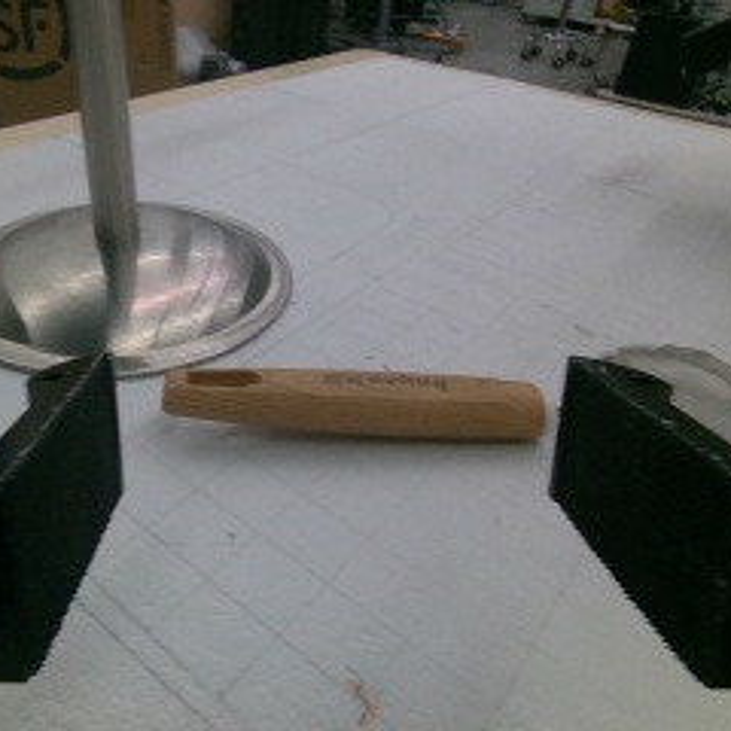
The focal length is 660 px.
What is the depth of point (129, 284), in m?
0.27
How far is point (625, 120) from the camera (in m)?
0.54
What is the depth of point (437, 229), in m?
0.35
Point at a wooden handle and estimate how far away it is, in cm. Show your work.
Location: (339, 403)
Opposite edges: (162, 396), (543, 409)
Size in pixels = √((543 - 162)² + (409 - 396)²) = 381 px
Actual size ≈ 12.1 cm
Depth = focal length · actual size / size in pixels = 660 · 12.1 / 381 = 21.0 cm
